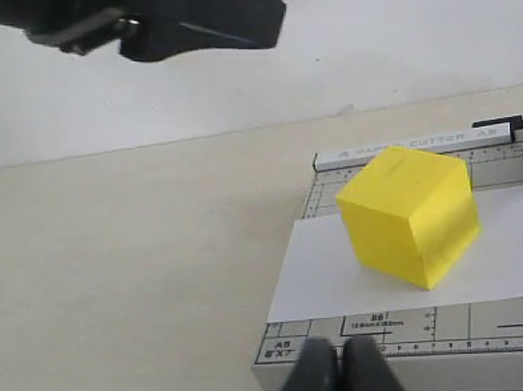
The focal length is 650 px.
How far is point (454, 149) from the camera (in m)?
0.517
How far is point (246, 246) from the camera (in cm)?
56.9
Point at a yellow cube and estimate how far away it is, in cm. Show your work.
Position in the image: (407, 209)
Edge pixels: (366, 165), (458, 258)
Size in the image = √((458 − 366)² + (258 − 165)²) = 131 px
Physical size ≈ 8.3 cm
Depth = focal length × physical size / size in the image = 650 × 8.3 / 131 = 41.2 cm
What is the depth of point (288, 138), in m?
0.699
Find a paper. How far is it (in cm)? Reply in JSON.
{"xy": [325, 282], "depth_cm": 44.5}
